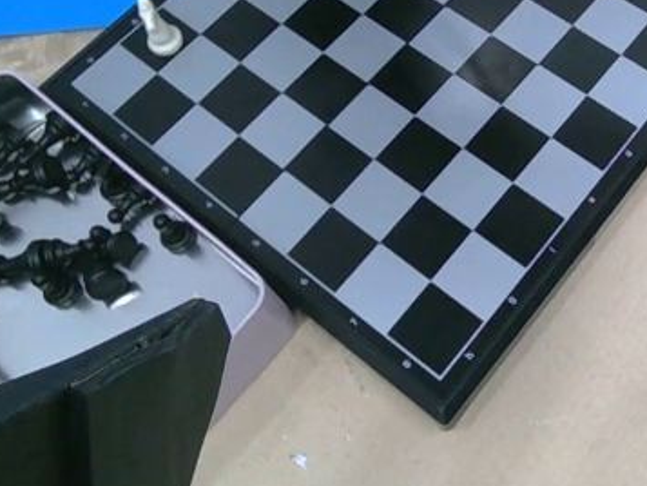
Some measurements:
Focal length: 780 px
Estimate the camera's range to point column 586, row 352. Tell me briefly.
Relative to the camera, point column 586, row 352 sits at a depth of 13.8 in.
Point column 609, row 131 to point column 135, row 87, how far? Tell me briefly.
The real-world distance between point column 609, row 131 and point column 135, row 87 is approximately 9.8 in.
depth from camera for point column 125, row 312
Tell me briefly.
From where the picture was taken, point column 125, row 312 is about 16.1 in away.
please estimate depth for point column 430, row 233
Tell me briefly.
Measured from the camera, point column 430, row 233 is 14.6 in away.
How much is the distance from point column 586, row 352 to point column 263, row 303? Tell me briefly.
Between point column 586, row 352 and point column 263, row 303, the distance is 5.8 in.
What's the spatial distance between point column 430, row 233 and point column 125, row 312? Tell me briefly.
From point column 430, row 233 to point column 125, row 312 it is 6.0 in.
